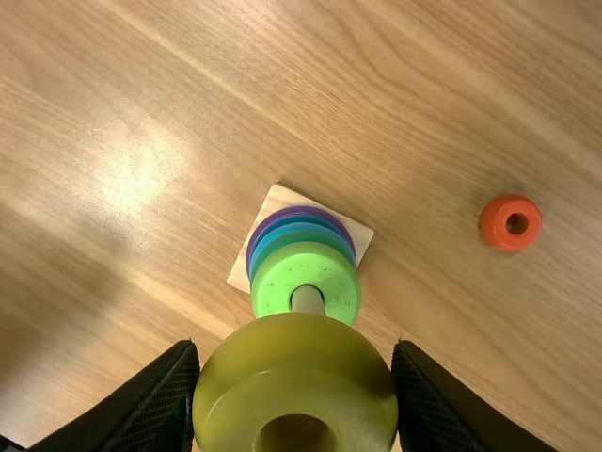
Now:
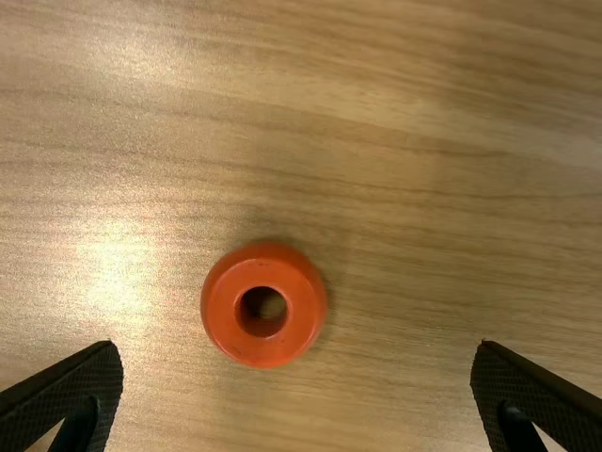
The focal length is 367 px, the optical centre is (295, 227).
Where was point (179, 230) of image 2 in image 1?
[483, 176]
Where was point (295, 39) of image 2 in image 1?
[570, 117]
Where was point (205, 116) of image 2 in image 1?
[518, 132]
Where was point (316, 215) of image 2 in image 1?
[540, 195]
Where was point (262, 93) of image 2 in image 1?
[545, 134]
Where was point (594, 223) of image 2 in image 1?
out of view
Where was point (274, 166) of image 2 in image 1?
[534, 166]
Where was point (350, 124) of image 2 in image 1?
[573, 163]
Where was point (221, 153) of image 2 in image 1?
[516, 151]
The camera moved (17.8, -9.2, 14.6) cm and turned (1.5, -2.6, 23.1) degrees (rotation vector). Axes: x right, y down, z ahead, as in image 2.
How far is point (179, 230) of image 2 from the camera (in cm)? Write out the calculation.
Same point in image 1: (483, 176)
Lens distortion: small
With the camera's turn undone = (483, 176) rotated by (-1.5, 2.6, -23.1) degrees = (469, 110)
Parallax in x = 469 − 179 = 290 px
Pixels from centre = 469 − 295 = 174 px
Depth = (focal length × move right − pixels from centre × move ahead) / parallax = (367 × 17.8 − 174 × 14.6) / 290 = (6532.6 − 2540.4) / 290 = 3992.2 / 290 = 13.8 cm
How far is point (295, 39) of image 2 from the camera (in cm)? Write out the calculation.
Same point in image 1: (570, 117)
Lens distortion: small
With the camera's turn undone = (570, 117) rotated by (-1.5, 2.6, -23.1) degrees = (527, 20)
Parallax in x = 527 − 295 = 232 px
Pixels from centre = 527 − 295 = 232 px
Depth = (focal length × move right − pixels from centre × move ahead) / parallax = (367 × 17.8 − 232 × 14.6) / 232 = (6532.6 − 3387.2) / 232 = 3145.4 / 232 = 13.6 cm
